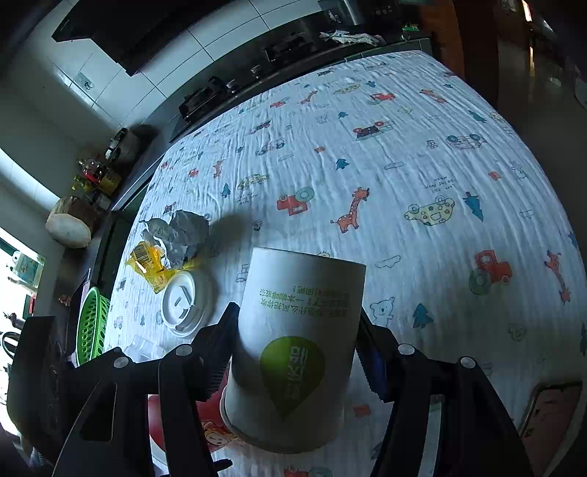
> Please identify which of the red cup seen at x=208, y=429 and the white plastic lid seen at x=183, y=304 is nearest the camera.
The red cup is nearer.
> If you stretched a string from the white plastic lid seen at x=183, y=304 straight to the white paper cup seen at x=293, y=352, how long would it be (cm)?
Somewhere around 21.2 centimeters.
> Which is the more distant of the yellow wrapper seen at x=146, y=260 and the white paper cup seen at x=293, y=352?
the yellow wrapper
> I want to know how far the surface at x=324, y=434 is from the camera. (Unit: cm)
About 7.1 centimeters from the camera.
